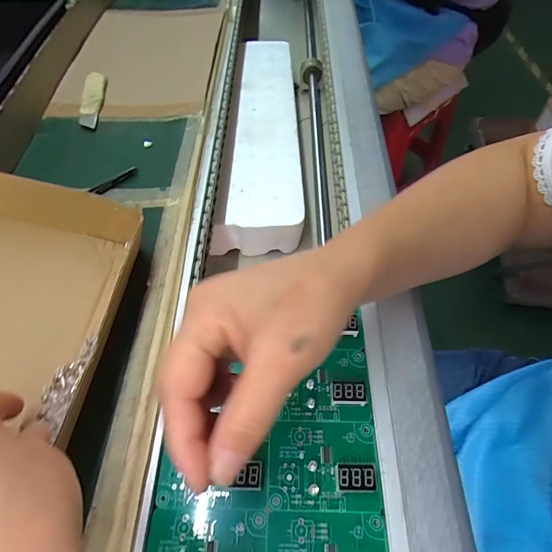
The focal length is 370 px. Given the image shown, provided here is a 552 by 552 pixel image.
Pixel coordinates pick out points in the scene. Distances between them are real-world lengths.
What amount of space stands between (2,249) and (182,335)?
22.6 cm

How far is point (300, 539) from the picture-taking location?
21.5 cm

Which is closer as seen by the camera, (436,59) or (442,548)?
(442,548)

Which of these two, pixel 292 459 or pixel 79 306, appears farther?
pixel 79 306

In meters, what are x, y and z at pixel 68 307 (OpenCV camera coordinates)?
(-0.161, 0.024, 0.287)

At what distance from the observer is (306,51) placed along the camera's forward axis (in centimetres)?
77.0

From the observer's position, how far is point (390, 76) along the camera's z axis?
808 mm

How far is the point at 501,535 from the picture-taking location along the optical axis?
0.306m

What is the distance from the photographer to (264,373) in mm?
161

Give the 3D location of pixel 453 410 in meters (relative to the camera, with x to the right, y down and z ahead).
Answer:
(0.186, 0.141, 0.389)

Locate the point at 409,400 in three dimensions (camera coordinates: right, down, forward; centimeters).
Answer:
(9.0, 8.4, 24.8)

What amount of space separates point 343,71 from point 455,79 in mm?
562

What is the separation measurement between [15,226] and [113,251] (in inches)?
3.02

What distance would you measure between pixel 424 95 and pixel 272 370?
0.936 metres

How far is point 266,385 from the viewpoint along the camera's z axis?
6.30 inches

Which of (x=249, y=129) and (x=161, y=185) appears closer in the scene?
(x=161, y=185)

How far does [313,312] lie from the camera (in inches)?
6.53

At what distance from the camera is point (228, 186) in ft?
1.465

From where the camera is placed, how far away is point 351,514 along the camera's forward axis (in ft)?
0.726

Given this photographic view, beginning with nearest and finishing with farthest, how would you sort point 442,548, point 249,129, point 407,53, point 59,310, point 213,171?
point 442,548 → point 59,310 → point 213,171 → point 249,129 → point 407,53

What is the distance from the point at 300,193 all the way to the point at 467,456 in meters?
0.320

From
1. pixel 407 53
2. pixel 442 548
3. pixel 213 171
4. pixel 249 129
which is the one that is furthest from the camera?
pixel 407 53

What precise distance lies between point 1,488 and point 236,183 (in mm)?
374
